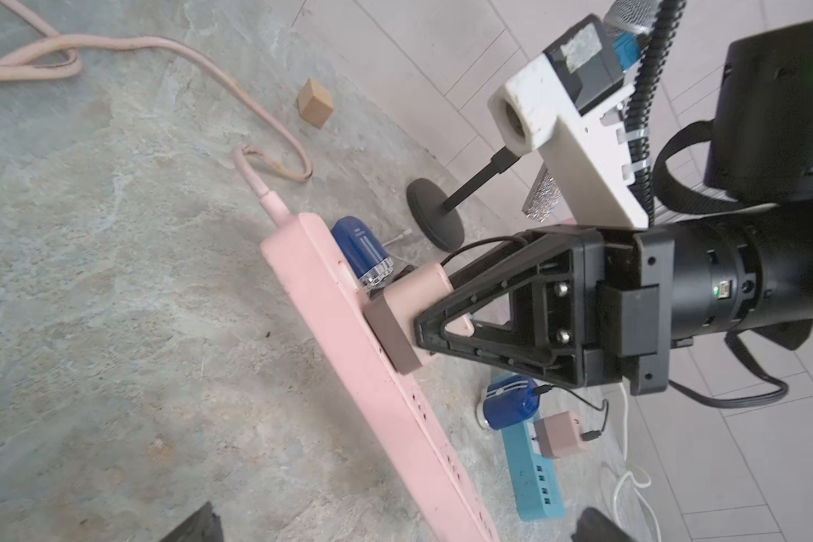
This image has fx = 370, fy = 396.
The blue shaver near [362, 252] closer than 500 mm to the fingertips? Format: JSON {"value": true}
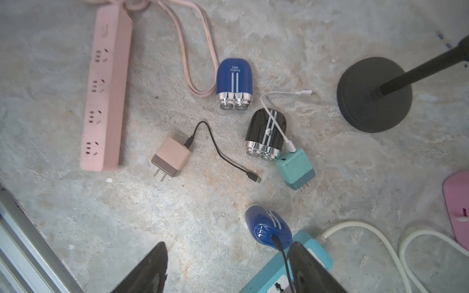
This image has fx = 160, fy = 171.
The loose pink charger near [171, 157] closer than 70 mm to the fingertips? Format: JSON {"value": false}
